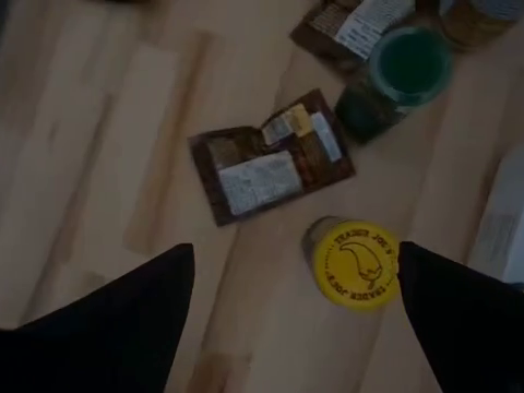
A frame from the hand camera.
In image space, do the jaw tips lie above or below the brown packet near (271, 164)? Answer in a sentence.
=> The jaw tips appear below the brown packet near (271, 164) in the photo.
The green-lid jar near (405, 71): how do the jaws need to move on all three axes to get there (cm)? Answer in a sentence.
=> The move that takes the tool tip to the green-lid jar near (405, 71), in its own frame, is 6.6 cm to the right, 5.6 cm up and 10.8 cm forward.
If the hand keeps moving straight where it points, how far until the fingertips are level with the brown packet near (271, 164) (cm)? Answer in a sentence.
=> The forward offset of the brown packet near (271, 164) from the gripper's fingertips along the tool axis is 18.2 cm.
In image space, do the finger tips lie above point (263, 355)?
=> Yes.
